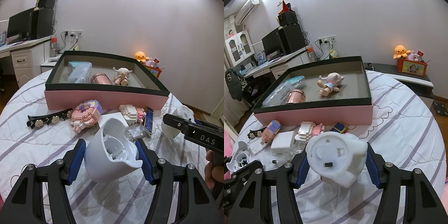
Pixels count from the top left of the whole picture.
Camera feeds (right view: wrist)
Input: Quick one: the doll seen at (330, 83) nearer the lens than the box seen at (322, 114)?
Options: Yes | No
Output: No
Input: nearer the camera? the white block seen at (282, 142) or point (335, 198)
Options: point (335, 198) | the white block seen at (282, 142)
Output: point (335, 198)
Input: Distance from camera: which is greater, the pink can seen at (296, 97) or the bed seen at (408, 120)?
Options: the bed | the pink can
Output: the pink can
